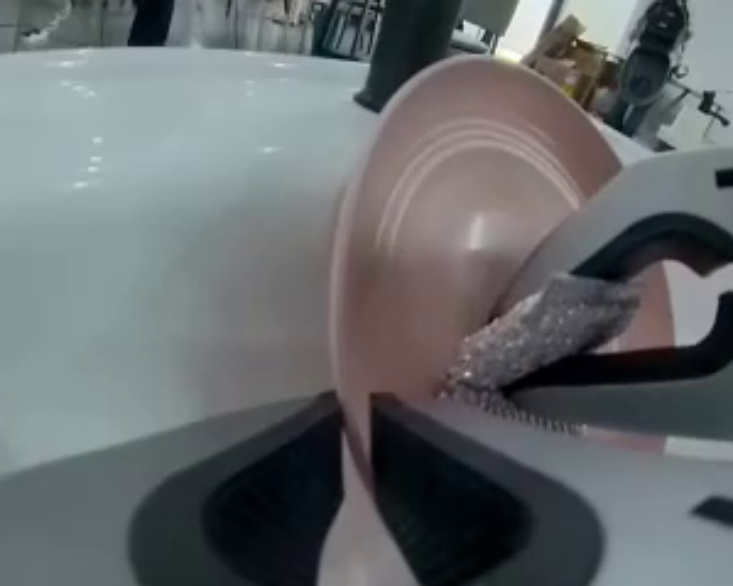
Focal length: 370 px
the scrubber at (552, 329) observed depth	0.4ft.
pixel (33, 42) camera depth	4.1ft.
pixel (62, 1) range from camera	7.0ft.
pixel (582, 13) range from camera	9.4ft.
point-to-point distance pixel (550, 72)–the scrubber at (552, 329)	11.6ft.
measured depth of pixel (40, 40)	4.3ft.
Euclidean distance pixel (33, 42) to pixel (582, 13)	15.5ft.
closer: pixel (290, 266) or pixel (550, 72)	Pixel (290, 266).
